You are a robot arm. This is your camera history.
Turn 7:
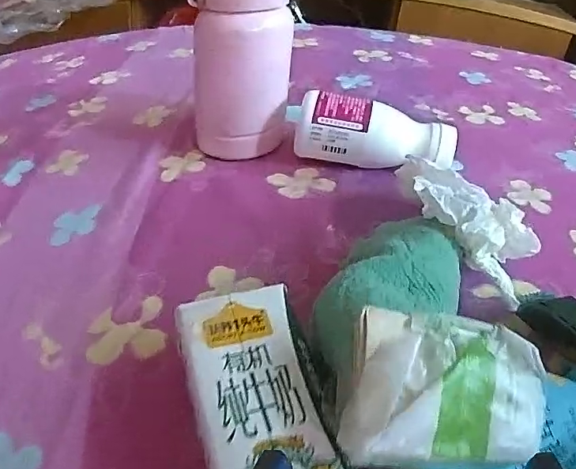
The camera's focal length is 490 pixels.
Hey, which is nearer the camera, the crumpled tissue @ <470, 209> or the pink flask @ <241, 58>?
the crumpled tissue
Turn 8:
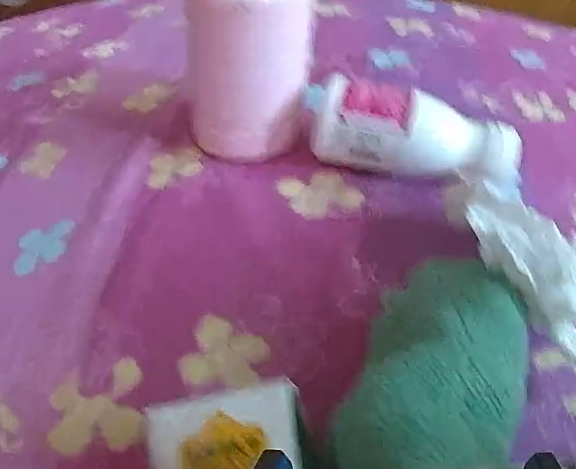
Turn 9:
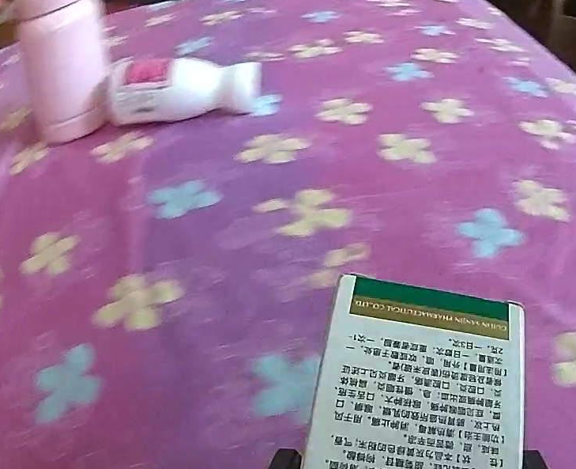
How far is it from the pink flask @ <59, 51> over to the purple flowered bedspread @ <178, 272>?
208 mm
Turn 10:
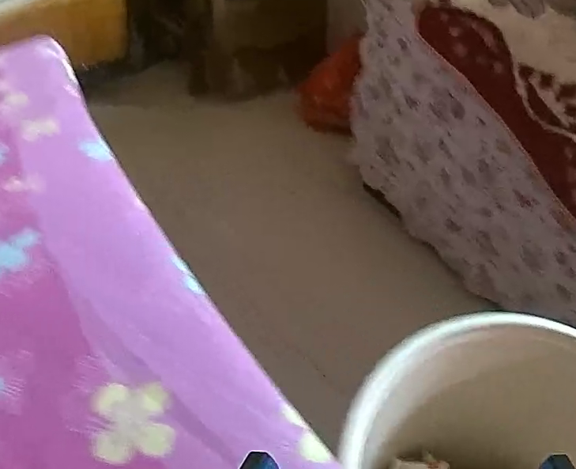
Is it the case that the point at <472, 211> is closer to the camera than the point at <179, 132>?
yep
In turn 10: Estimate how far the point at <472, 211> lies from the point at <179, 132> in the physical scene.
821 mm
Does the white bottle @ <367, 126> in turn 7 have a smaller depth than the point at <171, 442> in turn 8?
nope
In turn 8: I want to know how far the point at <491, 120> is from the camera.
327 mm
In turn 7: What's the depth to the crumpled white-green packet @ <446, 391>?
143 mm
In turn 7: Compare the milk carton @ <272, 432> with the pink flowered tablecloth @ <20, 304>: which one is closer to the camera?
the milk carton
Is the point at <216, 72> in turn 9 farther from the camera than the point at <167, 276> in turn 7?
yep
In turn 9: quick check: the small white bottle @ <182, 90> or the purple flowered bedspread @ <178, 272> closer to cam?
the purple flowered bedspread
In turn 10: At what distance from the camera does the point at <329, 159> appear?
1150 mm
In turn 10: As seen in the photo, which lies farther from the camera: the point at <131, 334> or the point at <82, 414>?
the point at <131, 334>
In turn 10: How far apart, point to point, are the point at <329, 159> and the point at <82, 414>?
1013 mm
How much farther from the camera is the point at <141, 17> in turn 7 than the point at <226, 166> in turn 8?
948 mm
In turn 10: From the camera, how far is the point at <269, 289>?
847 mm
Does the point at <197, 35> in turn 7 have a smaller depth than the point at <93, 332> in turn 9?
nope
